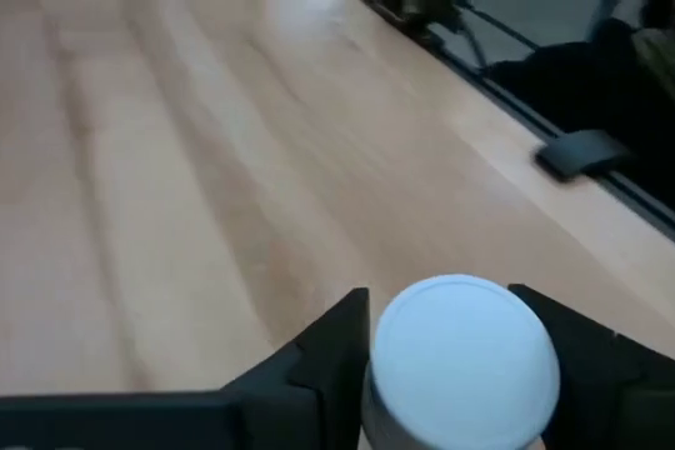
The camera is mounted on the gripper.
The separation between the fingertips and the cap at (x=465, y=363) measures 4cm.
